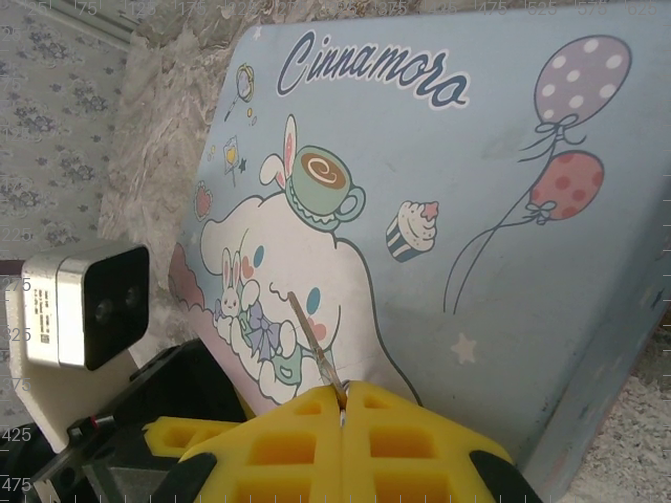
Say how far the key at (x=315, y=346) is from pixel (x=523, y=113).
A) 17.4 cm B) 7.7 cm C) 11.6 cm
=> B
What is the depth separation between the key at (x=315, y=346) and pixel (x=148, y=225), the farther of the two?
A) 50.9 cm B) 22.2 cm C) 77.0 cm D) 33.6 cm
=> D
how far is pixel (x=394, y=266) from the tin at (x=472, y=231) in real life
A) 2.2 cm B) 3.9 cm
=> A
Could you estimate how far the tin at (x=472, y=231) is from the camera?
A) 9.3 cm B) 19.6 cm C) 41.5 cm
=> A
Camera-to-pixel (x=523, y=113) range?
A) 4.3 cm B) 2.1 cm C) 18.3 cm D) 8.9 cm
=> D
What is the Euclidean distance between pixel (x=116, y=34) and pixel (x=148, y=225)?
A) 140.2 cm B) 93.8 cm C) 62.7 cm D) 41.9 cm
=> D
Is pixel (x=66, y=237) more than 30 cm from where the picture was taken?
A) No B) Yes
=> B
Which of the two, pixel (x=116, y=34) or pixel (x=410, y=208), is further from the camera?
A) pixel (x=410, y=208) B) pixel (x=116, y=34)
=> B
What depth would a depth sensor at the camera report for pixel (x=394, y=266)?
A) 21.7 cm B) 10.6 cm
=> B
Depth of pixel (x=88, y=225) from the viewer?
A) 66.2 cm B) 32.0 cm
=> A
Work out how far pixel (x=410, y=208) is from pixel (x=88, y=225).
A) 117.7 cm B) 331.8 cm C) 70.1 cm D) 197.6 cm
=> C
